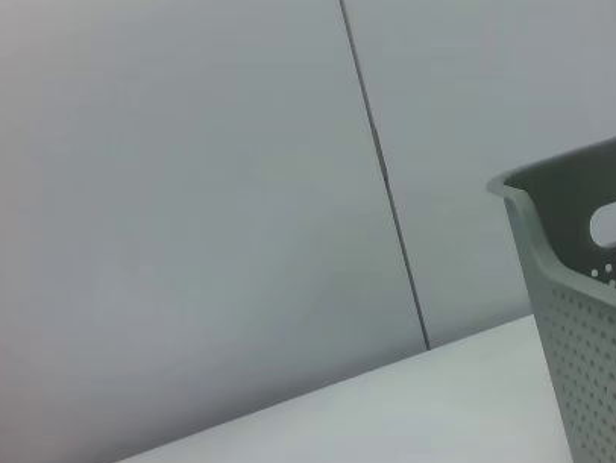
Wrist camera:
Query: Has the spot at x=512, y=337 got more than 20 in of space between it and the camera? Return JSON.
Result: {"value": true}
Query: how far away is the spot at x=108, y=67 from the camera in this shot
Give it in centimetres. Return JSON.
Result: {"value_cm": 76.6}
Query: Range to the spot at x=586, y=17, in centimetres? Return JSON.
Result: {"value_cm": 84.6}
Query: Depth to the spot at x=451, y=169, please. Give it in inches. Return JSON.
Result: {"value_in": 33.4}
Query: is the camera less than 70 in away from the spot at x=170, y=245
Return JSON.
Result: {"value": true}
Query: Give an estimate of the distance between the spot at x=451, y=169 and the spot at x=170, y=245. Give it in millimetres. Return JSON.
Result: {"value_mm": 266}
